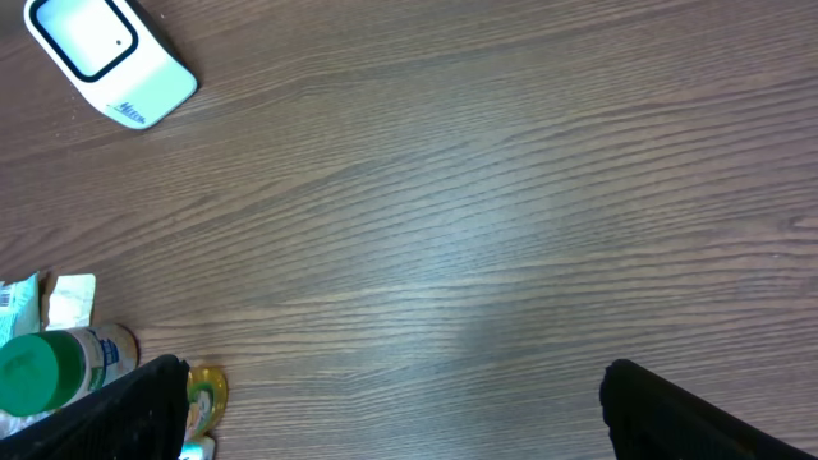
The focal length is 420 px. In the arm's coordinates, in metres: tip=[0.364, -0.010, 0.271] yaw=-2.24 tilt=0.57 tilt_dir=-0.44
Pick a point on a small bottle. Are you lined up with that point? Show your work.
Small bottle: at (60, 364)
Going straight down, the gripper lands at: (452, 305)
Gap right in the picture ≈ -0.317 m
Gap up in the picture ≈ -0.049 m
Picture right, in the arm's axes = (cos(yaw), sin(yaw)) = (cos(-2.24), sin(-2.24)) = (-0.620, -0.784)
Picture up, in the arm's axes = (-sin(yaw), cos(yaw)) = (0.784, -0.620)
Move = gap right × picture right + gap up × picture up = -0.317 × (-0.620, -0.784) + (-0.049) × (0.784, -0.620) = (0.158, 0.279) m
Target = tip + move = (0.364, -0.010) + (0.158, 0.279) = (0.522, 0.269) m
Length of the move = √(0.158² + 0.279²) = 0.321 m
Lined up (within 0.02 m)? 0.321 ≥ 0.02, so no
